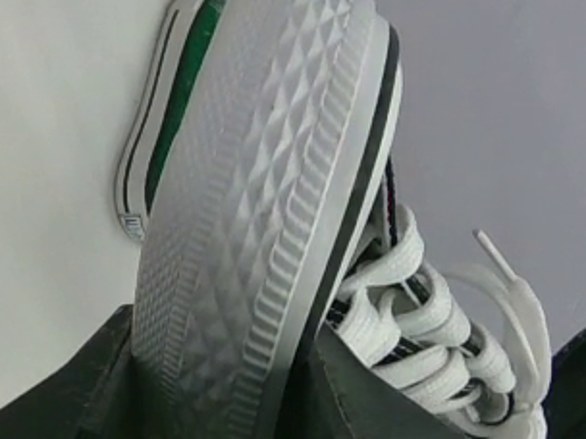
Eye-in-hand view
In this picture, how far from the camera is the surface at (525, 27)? 0.743 metres
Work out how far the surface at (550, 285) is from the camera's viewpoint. 0.845 metres
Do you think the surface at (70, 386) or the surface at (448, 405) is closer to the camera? The surface at (70, 386)
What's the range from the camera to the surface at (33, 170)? 0.421 metres
